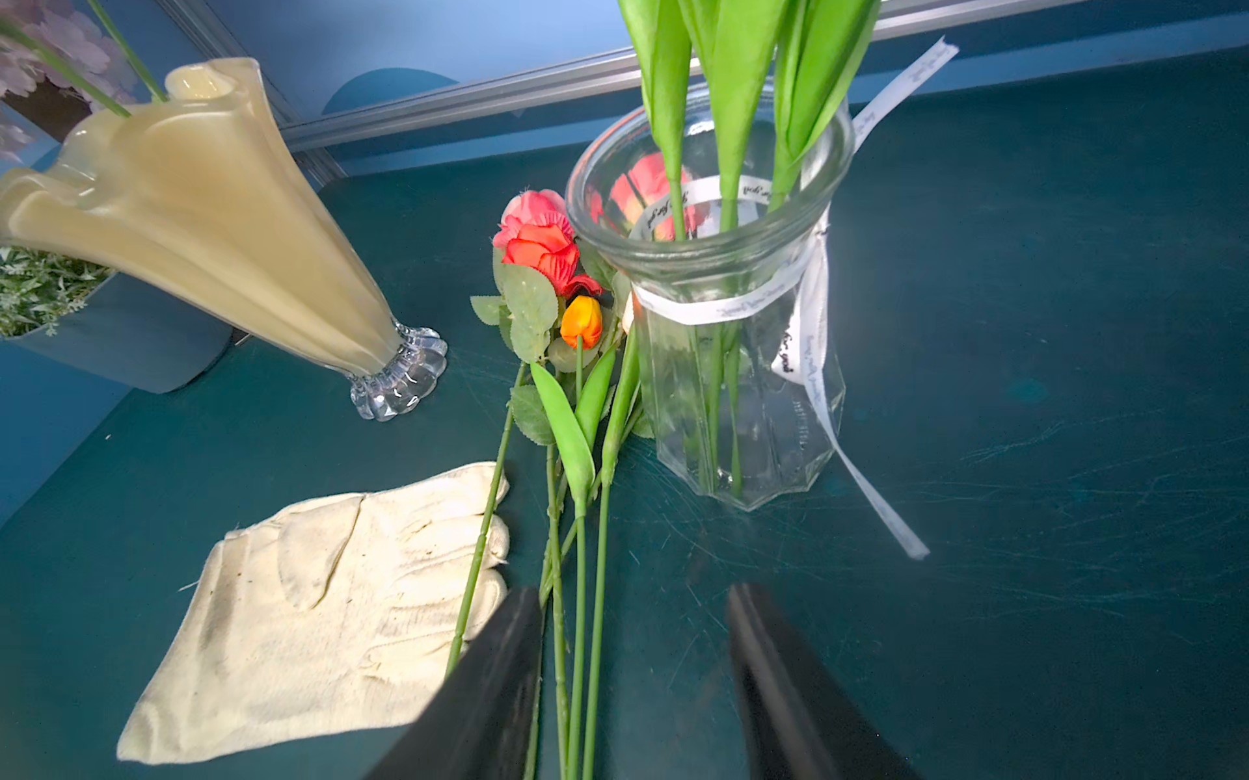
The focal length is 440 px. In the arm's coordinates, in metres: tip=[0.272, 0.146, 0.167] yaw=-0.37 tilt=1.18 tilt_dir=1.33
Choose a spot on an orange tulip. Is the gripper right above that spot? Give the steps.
Orange tulip: at (583, 322)
Where the gripper would land: (719, 698)
Error right in the picture ≈ -0.072 m
Error up in the picture ≈ 0.223 m
Picture right, in the arm's axes = (cos(yaw), sin(yaw)) = (cos(-0.37), sin(-0.37)) = (0.932, -0.362)
Picture up, in the arm's axes = (-sin(yaw), cos(yaw)) = (0.362, 0.932)
Move = error right · picture right + error up · picture up = -0.072 · (0.932, -0.362) + 0.223 · (0.362, 0.932) = (0.014, 0.234) m
New position = tip + move = (0.272, 0.146) + (0.014, 0.234) = (0.286, 0.380) m
Distance to move = √(0.014² + 0.234²) = 0.234 m
Lined up (within 0.02 m)? 0.234 ≥ 0.02, so no
